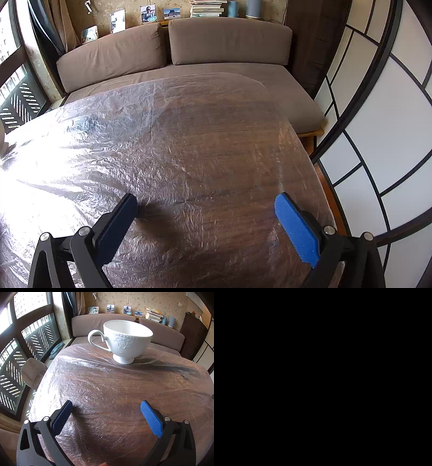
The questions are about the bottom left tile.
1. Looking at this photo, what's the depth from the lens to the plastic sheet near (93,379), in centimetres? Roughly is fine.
14 centimetres.
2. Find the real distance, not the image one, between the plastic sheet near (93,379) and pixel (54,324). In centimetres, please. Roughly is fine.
Roughly 132 centimetres in a straight line.
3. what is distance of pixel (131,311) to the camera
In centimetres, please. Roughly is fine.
Close to 90 centimetres.
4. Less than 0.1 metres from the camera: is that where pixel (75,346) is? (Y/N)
N
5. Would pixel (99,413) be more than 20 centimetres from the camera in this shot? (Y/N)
N
